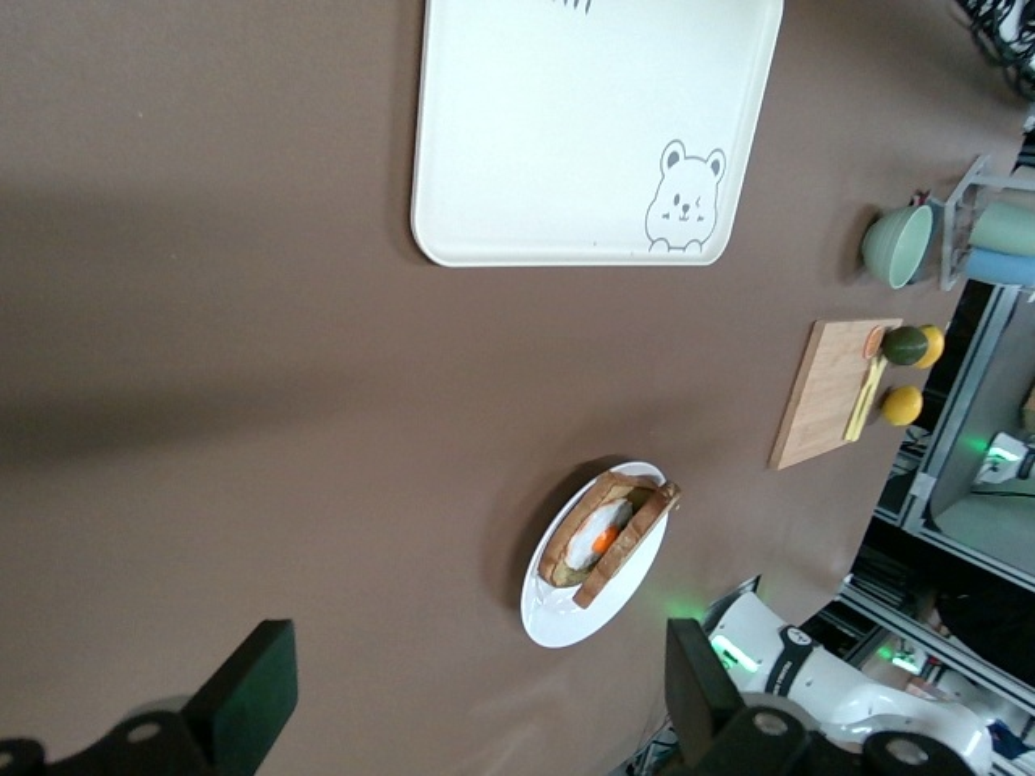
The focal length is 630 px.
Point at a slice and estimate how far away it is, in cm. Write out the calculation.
Position in the image: (663, 501)
Edge pixels: (575, 602), (676, 485)
Span in the image = sqrt((676 - 575)^2 + (602 - 485)^2) = 155 px
Physical span ≈ 15.6 cm
Distance = focal length * physical span / span in the image = 630 * 15.6 / 155 = 63.4 cm
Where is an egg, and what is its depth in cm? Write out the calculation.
Position in the image: (605, 524)
Edge pixels: (570, 566), (624, 500)
Span in the image = sqrt((624 - 570)^2 + (566 - 500)^2) = 85 px
Physical span ≈ 8.6 cm
Distance = focal length * physical span / span in the image = 630 * 8.6 / 85 = 63.7 cm
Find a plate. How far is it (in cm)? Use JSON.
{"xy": [555, 623], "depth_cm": 67.7}
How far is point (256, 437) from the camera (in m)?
0.397
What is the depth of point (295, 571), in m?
0.454
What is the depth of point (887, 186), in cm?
90.5
